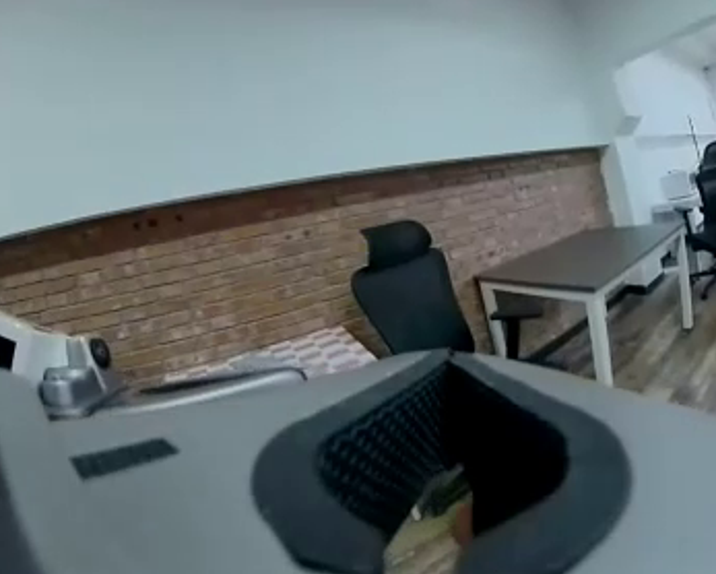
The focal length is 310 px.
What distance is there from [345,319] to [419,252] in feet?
1.579

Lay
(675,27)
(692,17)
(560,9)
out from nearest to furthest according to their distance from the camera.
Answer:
(692,17) → (675,27) → (560,9)

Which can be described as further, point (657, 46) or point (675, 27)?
point (657, 46)

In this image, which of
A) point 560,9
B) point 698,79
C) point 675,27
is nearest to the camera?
point 675,27

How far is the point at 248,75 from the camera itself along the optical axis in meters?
1.162

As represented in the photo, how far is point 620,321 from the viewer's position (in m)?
1.867

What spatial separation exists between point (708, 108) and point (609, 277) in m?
5.522

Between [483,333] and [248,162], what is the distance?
1512 millimetres

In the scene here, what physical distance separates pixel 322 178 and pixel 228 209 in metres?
0.434

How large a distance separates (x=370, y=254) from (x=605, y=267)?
3.391 feet

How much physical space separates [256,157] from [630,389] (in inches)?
83.39

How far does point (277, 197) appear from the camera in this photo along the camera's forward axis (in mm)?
1395

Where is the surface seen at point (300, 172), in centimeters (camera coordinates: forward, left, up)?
(127.6, 25.7, 46.5)

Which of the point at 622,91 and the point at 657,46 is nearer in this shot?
the point at 657,46

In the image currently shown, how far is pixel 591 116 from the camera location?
5.642 ft

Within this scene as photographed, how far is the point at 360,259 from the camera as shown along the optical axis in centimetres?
152.3

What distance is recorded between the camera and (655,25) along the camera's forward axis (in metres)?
1.041

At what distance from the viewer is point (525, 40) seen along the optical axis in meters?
1.493

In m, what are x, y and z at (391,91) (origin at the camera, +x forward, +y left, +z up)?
(1.322, -0.117, 0.938)

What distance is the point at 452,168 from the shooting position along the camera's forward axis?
62.81 inches

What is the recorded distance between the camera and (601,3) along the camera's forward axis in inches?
51.74

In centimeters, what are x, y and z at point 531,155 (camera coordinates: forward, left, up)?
(174.4, -115.3, 86.8)

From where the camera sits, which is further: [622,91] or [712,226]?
[622,91]
